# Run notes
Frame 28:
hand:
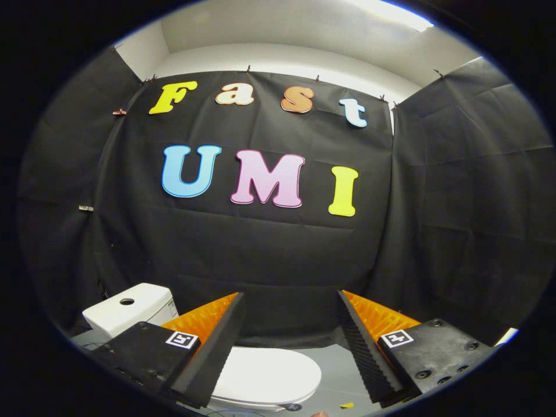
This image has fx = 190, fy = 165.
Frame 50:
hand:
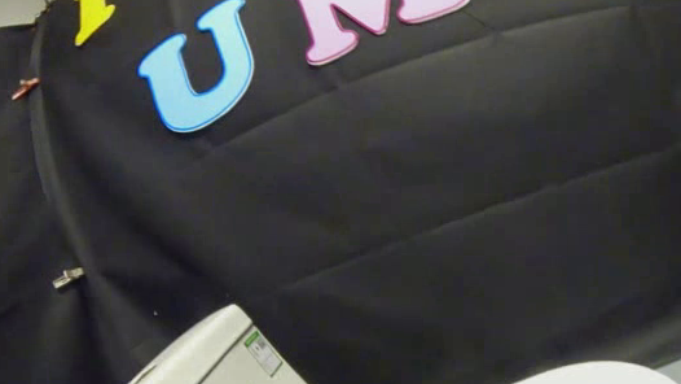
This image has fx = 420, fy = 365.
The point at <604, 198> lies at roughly 0.787 m from the camera.
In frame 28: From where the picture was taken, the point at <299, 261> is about 0.966 m away.
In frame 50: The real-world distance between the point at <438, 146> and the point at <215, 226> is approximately 0.544 m.
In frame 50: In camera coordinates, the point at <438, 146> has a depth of 0.844 m.
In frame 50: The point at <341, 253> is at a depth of 0.923 m.
